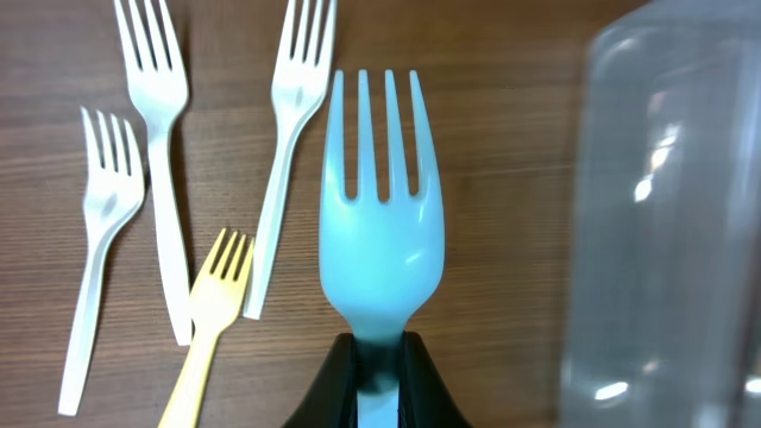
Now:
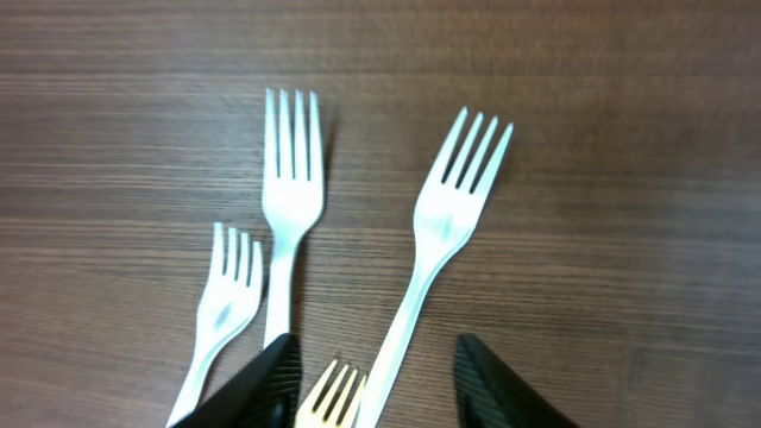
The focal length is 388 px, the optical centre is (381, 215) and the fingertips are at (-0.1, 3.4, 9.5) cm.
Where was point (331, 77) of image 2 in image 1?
out of view
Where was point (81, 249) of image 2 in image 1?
out of view
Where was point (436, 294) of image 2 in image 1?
[300, 158]
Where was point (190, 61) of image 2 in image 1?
out of view
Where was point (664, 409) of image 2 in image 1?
[484, 221]
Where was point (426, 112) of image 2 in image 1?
out of view
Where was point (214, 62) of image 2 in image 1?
out of view
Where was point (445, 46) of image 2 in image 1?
out of view
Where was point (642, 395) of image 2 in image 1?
[467, 213]
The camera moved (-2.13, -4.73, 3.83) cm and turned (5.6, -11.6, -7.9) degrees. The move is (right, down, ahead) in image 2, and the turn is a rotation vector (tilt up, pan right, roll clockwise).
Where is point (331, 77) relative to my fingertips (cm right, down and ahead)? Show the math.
In image 1: out of view, so can't triangulate
Estimated depth ≈ 17.4 cm
Right of the camera = (x - centre x) * depth / focal length = (331 - 381) * 17.4 / 388 = -2.2 cm
Down from the camera = (y - centre y) * depth / focal length = (77 - 215) * 17.4 / 388 = -6.2 cm
From the fingertips = (right, down, depth) - fingertips = (-2.2, -6.2, 17.4) - (-0.1, 3.4, 9.5) = (-2.1, -9.6, 7.9) cm
Between the fingers? no
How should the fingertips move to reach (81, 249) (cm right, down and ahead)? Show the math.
In image 1: out of view, so can't triangulate
Estimated depth ≈ 19.3 cm
Right of the camera ≈ -15.2 cm
Down from the camera ≈ 1.7 cm
From the fingertips = (right, down, depth) - fingertips = (-15.2, 1.7, 19.3) - (-0.1, 3.4, 9.5) = (-15.1, -1.7, 9.8) cm
Between the fingers? no
